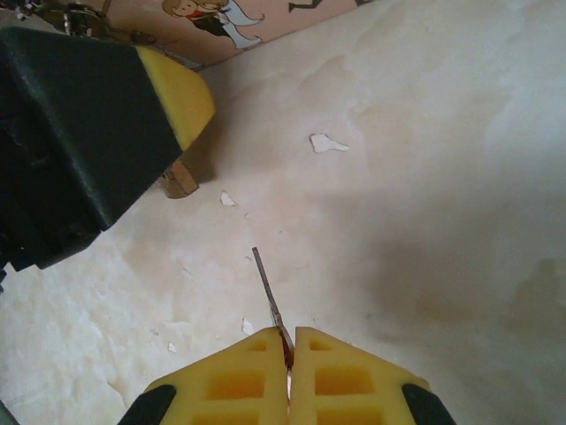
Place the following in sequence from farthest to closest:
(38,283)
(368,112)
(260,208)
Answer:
(38,283) → (260,208) → (368,112)

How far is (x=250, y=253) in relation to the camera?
0.14 m

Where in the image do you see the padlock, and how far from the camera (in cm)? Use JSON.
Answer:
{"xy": [179, 180], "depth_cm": 14.4}

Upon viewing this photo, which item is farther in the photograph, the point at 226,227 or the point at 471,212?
the point at 226,227

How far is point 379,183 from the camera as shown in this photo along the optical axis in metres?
0.11

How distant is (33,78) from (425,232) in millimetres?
118

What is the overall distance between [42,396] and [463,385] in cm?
31.8

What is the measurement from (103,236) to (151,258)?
0.06m

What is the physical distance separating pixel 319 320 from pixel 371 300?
2.1cm

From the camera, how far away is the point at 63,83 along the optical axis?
9.9cm

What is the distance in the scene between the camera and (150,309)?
18.6cm

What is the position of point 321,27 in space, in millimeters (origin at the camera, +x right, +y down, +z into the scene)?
(14, -70, 127)

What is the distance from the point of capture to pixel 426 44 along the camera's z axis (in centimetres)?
10.3

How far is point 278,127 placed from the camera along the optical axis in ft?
0.45

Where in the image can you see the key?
(265, 284)

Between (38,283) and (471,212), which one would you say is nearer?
(471,212)

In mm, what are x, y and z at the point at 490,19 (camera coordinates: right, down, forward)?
(56, -53, 93)

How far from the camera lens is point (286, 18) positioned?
0.407 ft

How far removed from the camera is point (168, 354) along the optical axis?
17.3 centimetres
